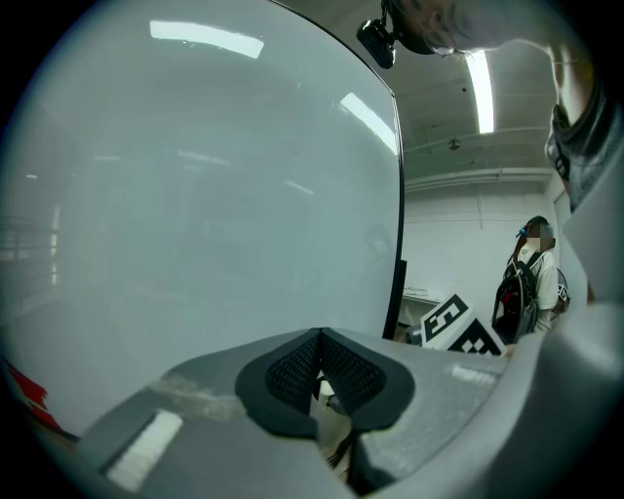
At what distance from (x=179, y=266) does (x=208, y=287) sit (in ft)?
0.09

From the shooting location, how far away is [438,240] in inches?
87.00

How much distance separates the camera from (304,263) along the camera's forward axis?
0.16 meters

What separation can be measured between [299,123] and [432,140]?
3.43 meters

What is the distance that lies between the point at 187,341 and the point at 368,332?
27.4cm

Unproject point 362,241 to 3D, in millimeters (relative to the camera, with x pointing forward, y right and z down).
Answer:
(220, 74, -16)

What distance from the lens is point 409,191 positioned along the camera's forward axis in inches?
99.83

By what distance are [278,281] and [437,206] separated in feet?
10.67

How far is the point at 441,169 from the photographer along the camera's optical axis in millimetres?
2041

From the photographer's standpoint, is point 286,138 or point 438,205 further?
point 438,205

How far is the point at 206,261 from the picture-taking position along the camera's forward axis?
106 millimetres

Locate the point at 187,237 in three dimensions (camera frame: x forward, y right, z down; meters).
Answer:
(0.096, -0.101, -0.012)

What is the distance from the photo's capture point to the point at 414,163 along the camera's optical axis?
2356mm

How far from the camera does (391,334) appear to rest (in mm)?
294

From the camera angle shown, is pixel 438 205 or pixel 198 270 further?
pixel 438 205

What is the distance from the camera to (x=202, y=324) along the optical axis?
103 mm

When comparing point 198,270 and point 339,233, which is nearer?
point 198,270

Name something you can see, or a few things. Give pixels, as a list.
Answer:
- person (549, 283)
